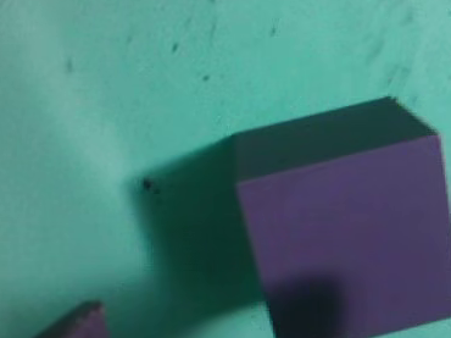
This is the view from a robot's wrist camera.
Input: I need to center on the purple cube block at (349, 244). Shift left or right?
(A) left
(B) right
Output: (B)
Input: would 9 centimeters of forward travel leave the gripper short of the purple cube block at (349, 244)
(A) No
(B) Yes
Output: (A)
